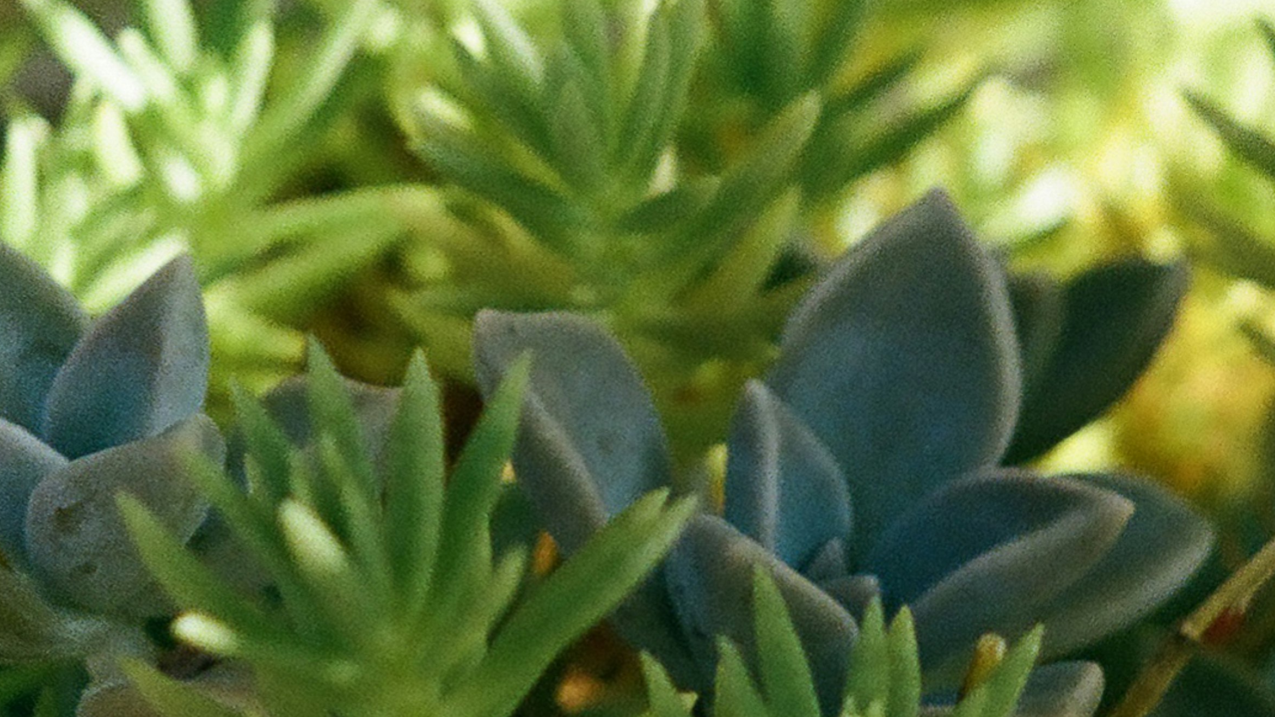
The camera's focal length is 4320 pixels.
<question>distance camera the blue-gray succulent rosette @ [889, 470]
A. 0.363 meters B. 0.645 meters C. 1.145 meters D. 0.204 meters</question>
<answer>A</answer>
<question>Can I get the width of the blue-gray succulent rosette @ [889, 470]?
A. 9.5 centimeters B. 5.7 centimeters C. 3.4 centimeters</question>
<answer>B</answer>
